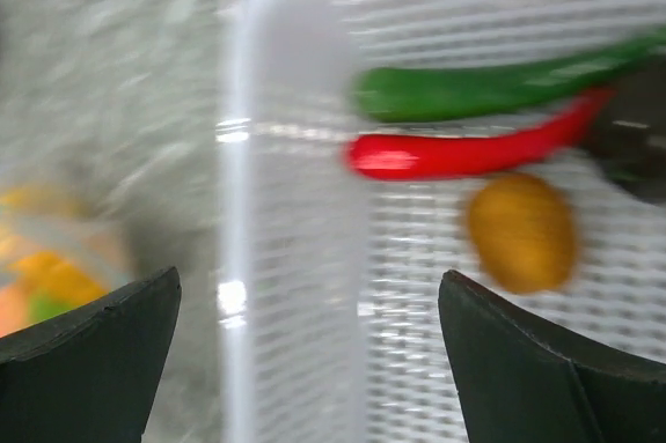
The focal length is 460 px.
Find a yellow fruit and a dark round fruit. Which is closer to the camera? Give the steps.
Yellow fruit: pixel (519, 218), depth ≈ 22.8 cm
Dark round fruit: pixel (632, 140), depth ≈ 19.9 cm
Comparison: 19.9 < 22.8
Answer: dark round fruit
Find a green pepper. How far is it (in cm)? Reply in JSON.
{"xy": [388, 94], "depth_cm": 25.8}
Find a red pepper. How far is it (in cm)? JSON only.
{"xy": [378, 156], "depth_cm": 26.8}
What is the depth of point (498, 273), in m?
0.240
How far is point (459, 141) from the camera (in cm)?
25.5
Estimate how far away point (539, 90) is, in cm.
23.7
